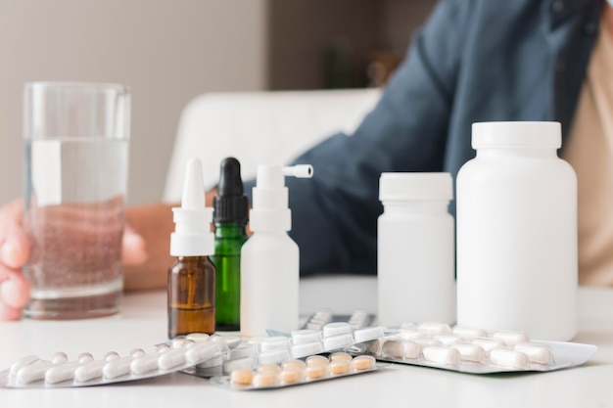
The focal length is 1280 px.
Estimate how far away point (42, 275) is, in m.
0.779
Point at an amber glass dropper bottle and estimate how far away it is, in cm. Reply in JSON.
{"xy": [192, 260], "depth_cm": 66.8}
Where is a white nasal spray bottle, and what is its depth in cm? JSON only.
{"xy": [270, 256], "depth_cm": 67.6}
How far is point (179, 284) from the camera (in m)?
0.669
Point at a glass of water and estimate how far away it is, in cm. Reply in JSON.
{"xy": [74, 196], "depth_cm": 77.5}
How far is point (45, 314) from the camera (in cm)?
77.6
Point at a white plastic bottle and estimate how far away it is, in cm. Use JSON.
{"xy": [517, 232], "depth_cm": 66.2}
